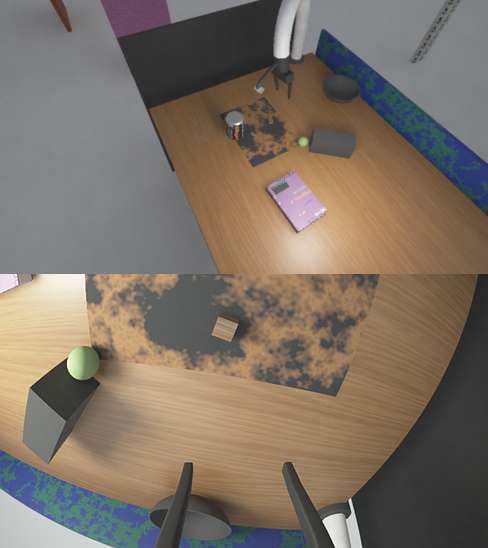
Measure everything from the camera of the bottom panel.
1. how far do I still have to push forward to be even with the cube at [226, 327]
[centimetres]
9.0 cm.
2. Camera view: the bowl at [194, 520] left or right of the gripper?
Left.
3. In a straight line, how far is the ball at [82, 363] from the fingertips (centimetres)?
20.3 cm.
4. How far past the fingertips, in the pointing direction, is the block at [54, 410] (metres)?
0.056 m.
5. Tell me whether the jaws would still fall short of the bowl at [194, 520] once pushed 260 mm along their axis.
No.
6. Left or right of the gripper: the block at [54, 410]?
Left.
